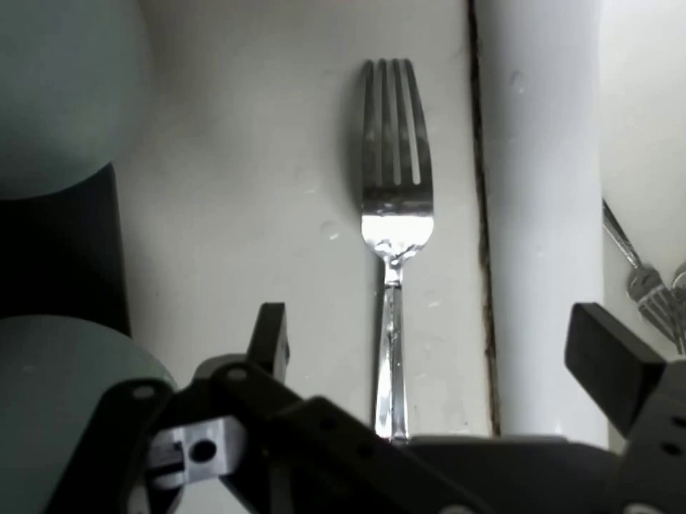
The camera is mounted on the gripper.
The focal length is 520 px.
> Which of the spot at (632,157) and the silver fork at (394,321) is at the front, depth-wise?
the silver fork at (394,321)
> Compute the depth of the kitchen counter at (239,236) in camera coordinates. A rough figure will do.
20 centimeters
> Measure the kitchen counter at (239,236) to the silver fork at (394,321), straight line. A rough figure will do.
7 centimeters
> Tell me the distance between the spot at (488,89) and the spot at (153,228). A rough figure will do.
14 centimeters
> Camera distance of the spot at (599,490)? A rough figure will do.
8 centimeters
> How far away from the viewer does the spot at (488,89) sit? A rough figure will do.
20 centimeters
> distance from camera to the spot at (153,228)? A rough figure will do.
20 centimeters
